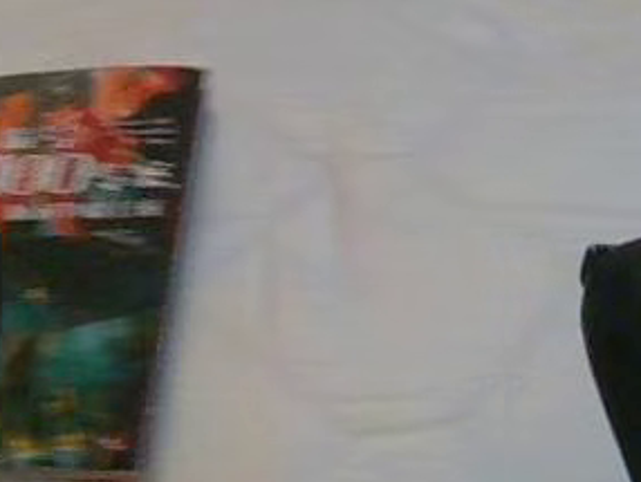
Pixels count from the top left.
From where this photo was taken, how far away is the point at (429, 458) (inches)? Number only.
11.6
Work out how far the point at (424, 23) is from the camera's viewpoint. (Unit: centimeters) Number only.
46.4
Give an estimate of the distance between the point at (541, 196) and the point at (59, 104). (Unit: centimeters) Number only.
20.7
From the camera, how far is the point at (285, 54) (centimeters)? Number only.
44.5
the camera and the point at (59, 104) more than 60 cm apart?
No.
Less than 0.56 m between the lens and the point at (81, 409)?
Yes.
